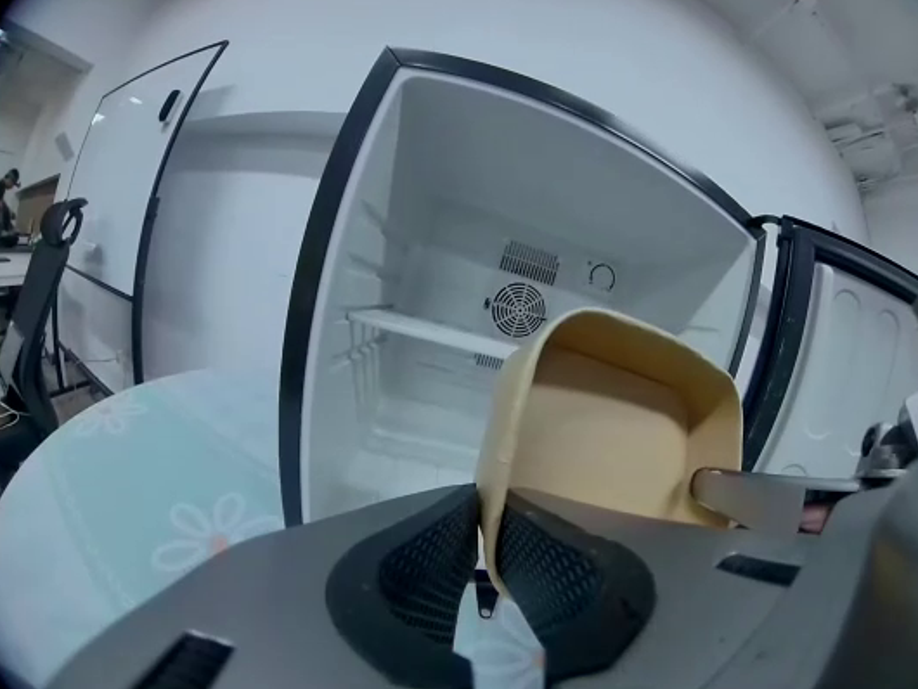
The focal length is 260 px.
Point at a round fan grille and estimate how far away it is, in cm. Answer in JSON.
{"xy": [518, 303], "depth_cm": 38.1}
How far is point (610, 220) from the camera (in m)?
0.281
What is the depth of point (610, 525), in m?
0.068
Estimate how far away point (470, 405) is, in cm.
40.8
